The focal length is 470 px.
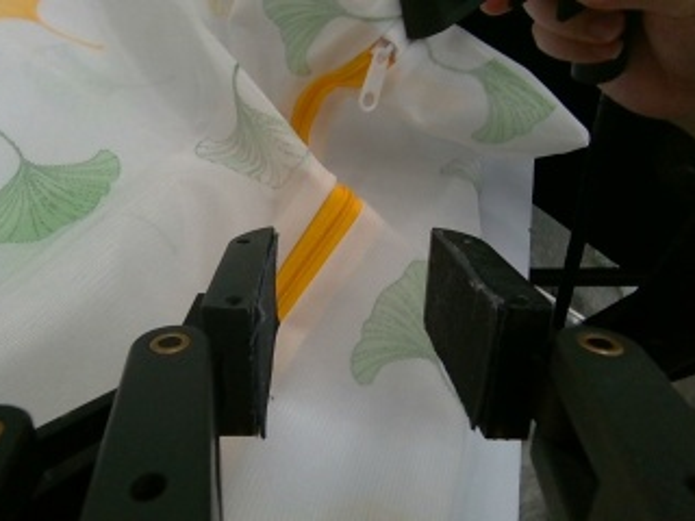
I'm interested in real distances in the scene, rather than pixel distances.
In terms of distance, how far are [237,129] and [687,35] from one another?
0.196m

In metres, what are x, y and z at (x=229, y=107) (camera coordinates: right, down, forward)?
(-0.050, -0.065, 0.195)

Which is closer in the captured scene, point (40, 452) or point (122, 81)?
point (40, 452)

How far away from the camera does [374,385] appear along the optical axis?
0.560ft

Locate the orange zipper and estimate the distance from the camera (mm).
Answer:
(318, 246), 179 mm

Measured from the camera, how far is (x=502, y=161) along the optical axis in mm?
307

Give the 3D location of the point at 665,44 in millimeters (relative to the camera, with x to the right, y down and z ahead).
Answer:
(140, -96, 220)

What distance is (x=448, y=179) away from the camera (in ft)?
0.857

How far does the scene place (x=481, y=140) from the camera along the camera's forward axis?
0.659ft

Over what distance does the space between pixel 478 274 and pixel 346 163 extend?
0.151m

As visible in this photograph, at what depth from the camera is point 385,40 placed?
0.179 m

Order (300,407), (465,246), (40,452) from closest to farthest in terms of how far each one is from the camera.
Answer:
(40,452) → (465,246) → (300,407)

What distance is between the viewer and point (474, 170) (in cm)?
27.9

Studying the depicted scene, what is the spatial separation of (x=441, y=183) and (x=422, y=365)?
110 millimetres

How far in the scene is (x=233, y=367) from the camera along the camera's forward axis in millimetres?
76

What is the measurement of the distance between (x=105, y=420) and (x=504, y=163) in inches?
11.30

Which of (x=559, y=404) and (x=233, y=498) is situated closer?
(x=559, y=404)

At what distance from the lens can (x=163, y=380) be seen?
0.060 m
